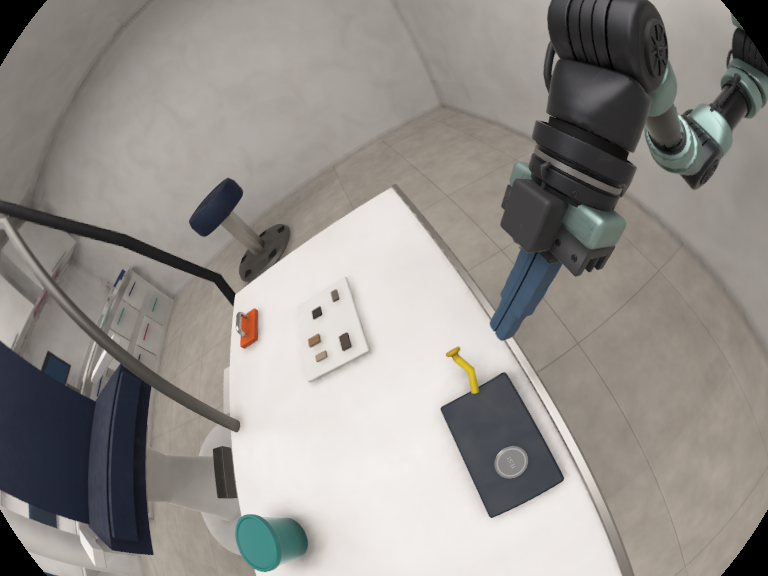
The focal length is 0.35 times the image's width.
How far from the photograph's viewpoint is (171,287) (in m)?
3.08

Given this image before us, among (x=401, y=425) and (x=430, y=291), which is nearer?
(x=401, y=425)

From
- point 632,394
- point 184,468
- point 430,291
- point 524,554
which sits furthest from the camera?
point 184,468

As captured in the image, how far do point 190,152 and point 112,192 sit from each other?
1.24 meters

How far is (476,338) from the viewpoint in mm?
354

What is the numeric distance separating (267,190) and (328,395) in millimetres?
2942

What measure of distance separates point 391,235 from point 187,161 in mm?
2944

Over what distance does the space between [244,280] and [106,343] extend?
2085 mm

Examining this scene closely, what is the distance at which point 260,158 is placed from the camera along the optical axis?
2.45 meters

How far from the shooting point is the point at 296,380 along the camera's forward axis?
0.45 m

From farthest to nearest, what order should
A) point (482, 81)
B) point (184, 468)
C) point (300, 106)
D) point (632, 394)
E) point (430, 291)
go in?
1. point (300, 106)
2. point (482, 81)
3. point (184, 468)
4. point (632, 394)
5. point (430, 291)

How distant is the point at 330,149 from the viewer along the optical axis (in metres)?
2.65

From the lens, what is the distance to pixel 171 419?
5.708 ft

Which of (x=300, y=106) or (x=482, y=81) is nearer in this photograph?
(x=482, y=81)

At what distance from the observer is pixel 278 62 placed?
1787 millimetres

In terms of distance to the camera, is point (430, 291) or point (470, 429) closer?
point (470, 429)

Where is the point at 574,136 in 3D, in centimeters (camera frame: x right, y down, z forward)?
(10.0, -7.9, 9.9)

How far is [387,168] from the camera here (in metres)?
2.19

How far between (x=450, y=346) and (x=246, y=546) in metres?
0.44

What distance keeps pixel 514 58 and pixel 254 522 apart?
229.2 cm

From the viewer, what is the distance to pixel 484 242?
1.32 metres

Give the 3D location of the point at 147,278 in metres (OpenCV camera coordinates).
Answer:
(-3.432, -0.138, 2.808)

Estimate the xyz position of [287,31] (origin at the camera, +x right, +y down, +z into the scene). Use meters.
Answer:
(-0.914, -2.429, 1.575)
